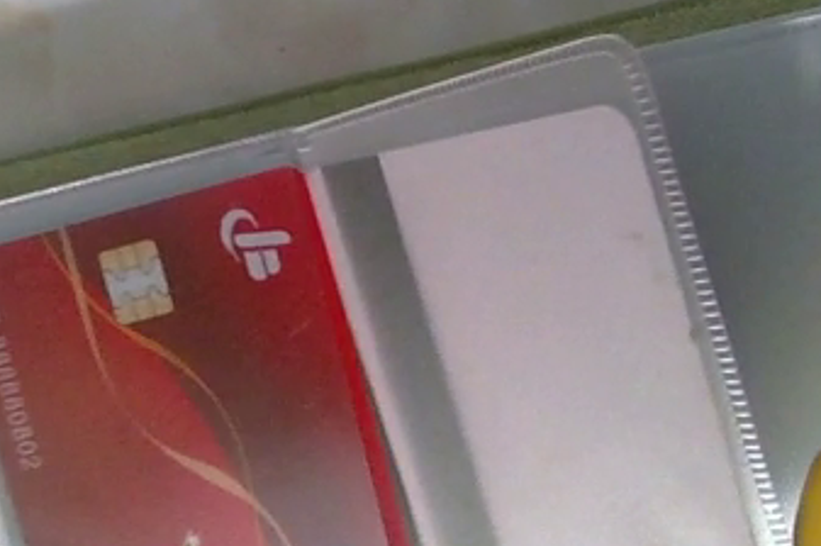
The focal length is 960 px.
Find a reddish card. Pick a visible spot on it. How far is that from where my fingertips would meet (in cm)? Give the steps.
Where the fingertips would meet: pixel (328, 492), depth ~ 9.4 cm
Reddish card: pixel (181, 420), depth ~ 13.5 cm
Ahead = object depth - fingertip depth = 13.5 - 9.4 = 4.1 cm
Right of the fingertips ~ -2.0 cm
Down from the fingertips ~ 0.5 cm
Total distance = sqrt(ahead**2 + right**2 + down**2) = sqrt(4.1**2 + (-2.0)**2 + 0.5**2) = 4.6 cm
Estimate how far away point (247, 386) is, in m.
0.134
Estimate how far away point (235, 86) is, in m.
0.147
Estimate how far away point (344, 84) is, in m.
0.147
